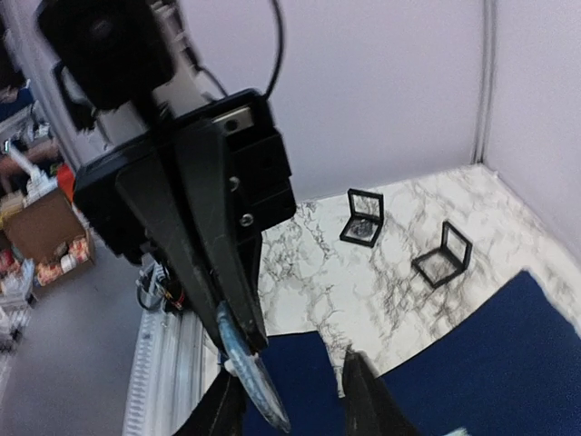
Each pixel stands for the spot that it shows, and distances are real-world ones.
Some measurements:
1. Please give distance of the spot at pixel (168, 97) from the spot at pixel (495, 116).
0.811 m
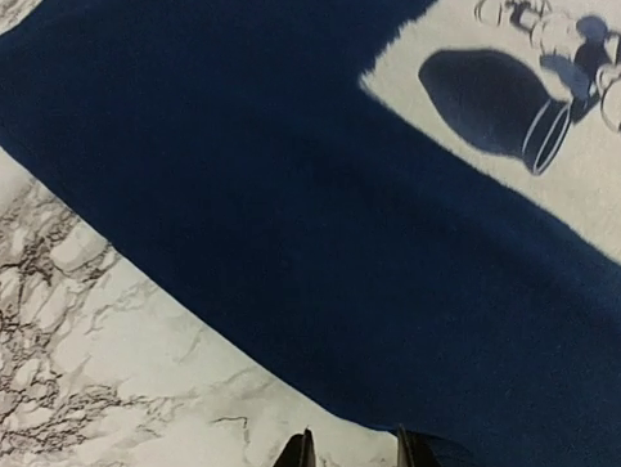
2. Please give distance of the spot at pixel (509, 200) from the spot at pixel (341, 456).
0.125 m
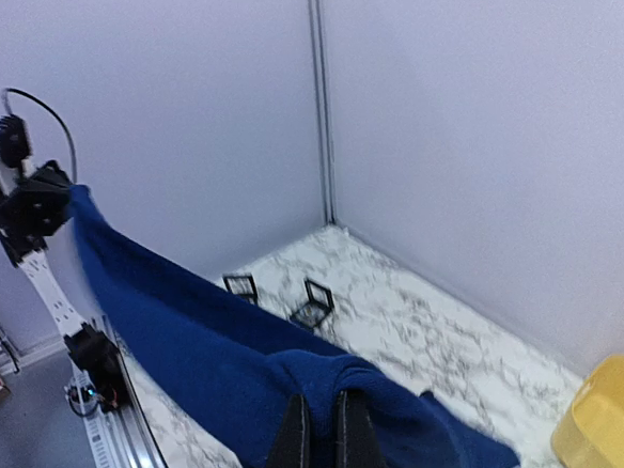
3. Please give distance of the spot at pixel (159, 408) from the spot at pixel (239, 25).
0.857 m
